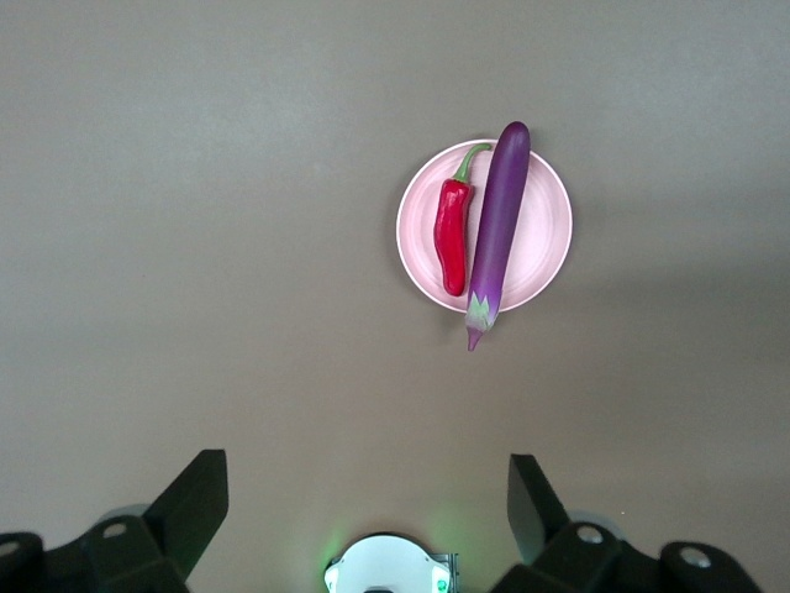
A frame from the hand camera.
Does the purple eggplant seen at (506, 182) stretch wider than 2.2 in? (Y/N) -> N
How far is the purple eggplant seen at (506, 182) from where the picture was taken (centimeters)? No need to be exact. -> 50 cm
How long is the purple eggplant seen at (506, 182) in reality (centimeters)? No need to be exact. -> 26 cm
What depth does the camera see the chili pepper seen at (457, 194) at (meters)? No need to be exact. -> 0.52 m
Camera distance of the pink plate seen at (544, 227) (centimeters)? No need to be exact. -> 55 cm
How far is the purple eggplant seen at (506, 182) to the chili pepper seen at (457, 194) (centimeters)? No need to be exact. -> 5 cm
